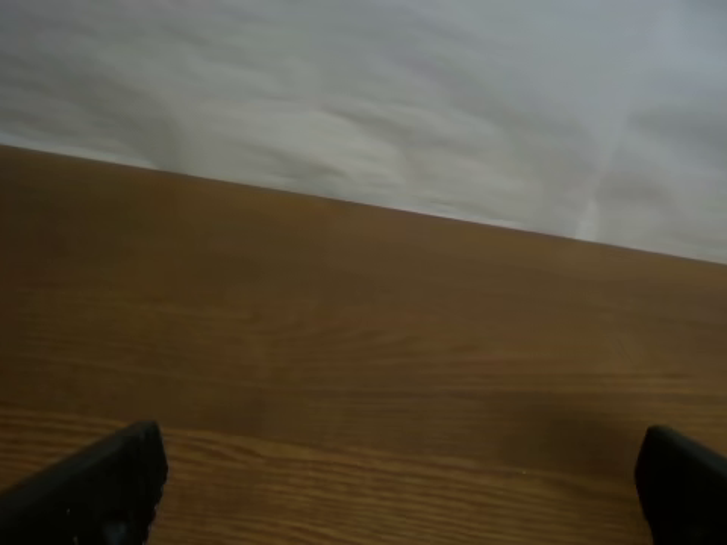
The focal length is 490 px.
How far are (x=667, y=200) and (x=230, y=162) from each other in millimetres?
560

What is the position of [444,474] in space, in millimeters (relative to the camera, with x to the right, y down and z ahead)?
(50, 125, 300)

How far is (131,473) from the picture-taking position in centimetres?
9.1

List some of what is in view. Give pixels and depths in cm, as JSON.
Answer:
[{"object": "pale wall", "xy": [406, 105], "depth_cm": 57.4}]

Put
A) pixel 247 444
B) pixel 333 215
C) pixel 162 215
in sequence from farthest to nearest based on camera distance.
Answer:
pixel 333 215
pixel 162 215
pixel 247 444

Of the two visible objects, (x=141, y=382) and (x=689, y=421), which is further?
(x=689, y=421)

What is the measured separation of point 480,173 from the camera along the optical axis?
610 millimetres

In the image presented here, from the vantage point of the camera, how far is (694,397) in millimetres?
390

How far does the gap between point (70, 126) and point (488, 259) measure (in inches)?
21.04

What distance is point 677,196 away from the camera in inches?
23.68

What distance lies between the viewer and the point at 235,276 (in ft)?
1.51

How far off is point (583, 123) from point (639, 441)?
1.242ft

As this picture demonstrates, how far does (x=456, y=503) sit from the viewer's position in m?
0.28

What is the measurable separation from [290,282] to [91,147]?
364 mm

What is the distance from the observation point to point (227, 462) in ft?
0.96

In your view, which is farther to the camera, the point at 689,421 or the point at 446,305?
the point at 446,305

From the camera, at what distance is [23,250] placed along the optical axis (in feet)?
1.49

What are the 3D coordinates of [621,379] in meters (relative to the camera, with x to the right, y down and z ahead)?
(0.218, 0.090, 0.400)
